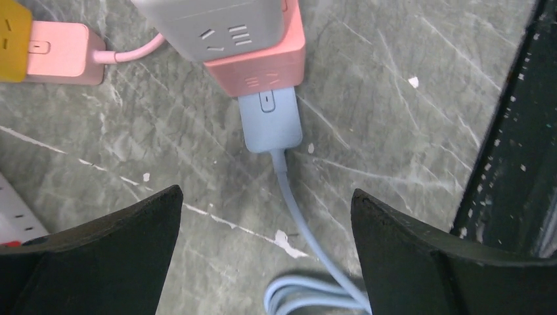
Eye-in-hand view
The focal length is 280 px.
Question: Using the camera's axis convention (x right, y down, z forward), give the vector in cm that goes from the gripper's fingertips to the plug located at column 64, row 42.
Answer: (-16.3, -11.0, 7.3)

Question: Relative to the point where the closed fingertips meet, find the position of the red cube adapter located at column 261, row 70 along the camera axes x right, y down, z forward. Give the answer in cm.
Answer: (-0.4, -7.2, 2.5)

